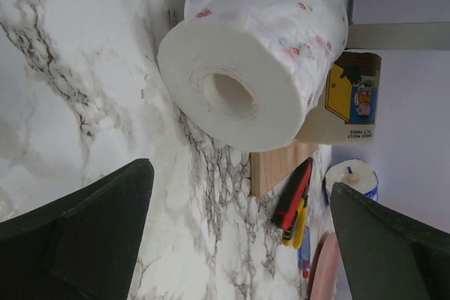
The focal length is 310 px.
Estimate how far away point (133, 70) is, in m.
0.207
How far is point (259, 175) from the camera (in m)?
0.368
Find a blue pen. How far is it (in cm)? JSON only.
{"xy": [304, 252], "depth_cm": 57.4}
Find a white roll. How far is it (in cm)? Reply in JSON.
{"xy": [353, 172], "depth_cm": 65.9}
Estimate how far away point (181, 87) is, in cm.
22.6
